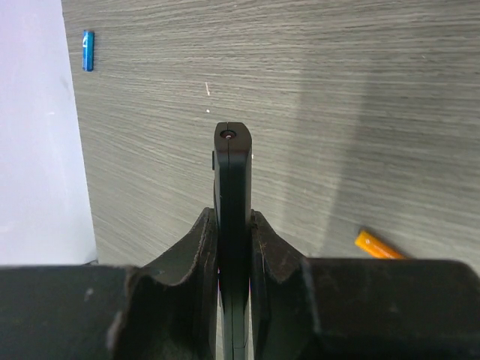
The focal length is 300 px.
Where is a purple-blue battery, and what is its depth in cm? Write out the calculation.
Location: (88, 35)
Endpoints: (87, 70), (88, 31)
Apparent size = sqrt((88 - 87)**2 + (70 - 31)**2) = 39 px
Physical size ~ 4.2 cm
Distance from the camera = focal length * physical size / apparent size = 300 * 4.2 / 39 = 32.3 cm
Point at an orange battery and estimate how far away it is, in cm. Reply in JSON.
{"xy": [365, 241], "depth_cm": 18.3}
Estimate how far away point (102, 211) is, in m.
0.421
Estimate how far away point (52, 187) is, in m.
0.445
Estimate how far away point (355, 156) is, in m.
0.179
